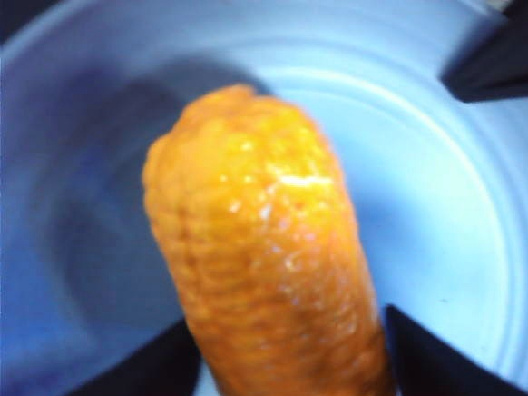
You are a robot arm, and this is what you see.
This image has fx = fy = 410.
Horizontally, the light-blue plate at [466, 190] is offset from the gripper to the right.
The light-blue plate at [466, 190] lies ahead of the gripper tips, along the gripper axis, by 1.2 in.
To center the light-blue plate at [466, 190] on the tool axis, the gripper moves 2.2 in to the right and 1.2 in up.
